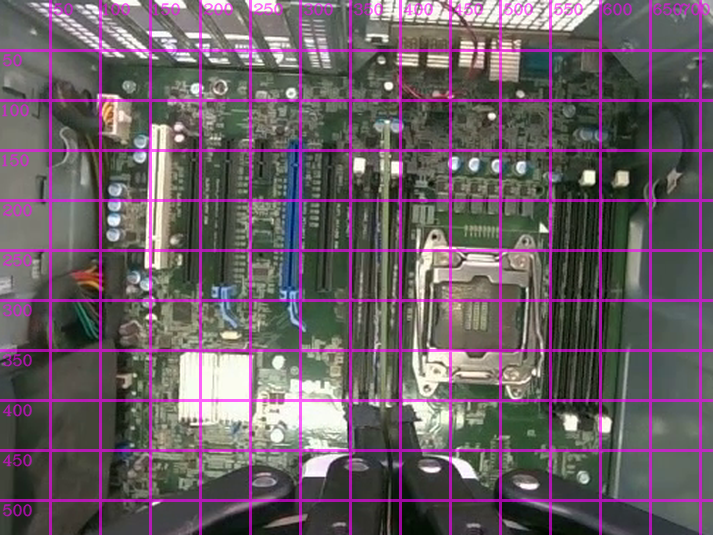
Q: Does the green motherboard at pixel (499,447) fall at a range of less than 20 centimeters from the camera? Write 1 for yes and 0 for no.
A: 0
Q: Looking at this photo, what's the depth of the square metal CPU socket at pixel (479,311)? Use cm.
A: About 34.5 centimeters.
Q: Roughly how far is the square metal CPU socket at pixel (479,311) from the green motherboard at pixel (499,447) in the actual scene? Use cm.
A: About 8.8 centimeters.
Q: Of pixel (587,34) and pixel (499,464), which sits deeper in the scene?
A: Pixel (499,464).
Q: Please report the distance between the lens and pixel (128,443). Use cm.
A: About 35.2 centimeters.
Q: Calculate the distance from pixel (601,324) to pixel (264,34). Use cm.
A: About 25.9 centimeters.
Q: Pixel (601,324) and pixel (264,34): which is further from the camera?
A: Pixel (601,324).
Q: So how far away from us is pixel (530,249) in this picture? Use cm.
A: About 34.4 centimeters.
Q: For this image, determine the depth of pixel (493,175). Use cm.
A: About 33.9 centimeters.
